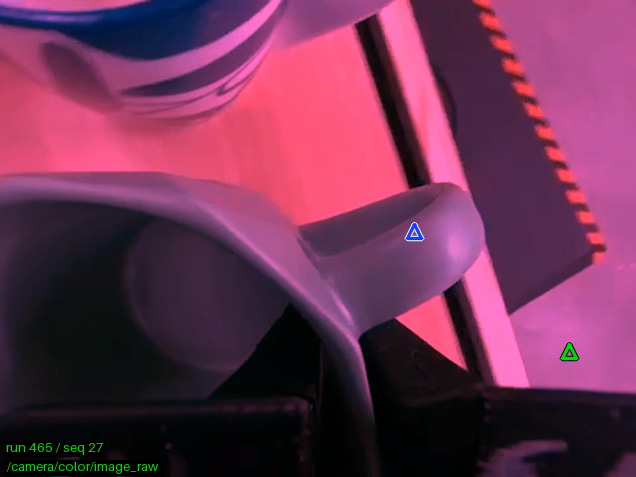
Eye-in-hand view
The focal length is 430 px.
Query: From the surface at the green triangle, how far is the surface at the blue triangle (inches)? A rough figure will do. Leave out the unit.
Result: 50
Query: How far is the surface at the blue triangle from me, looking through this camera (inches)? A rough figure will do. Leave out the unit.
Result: 4
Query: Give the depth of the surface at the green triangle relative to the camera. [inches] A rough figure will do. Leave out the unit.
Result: 45
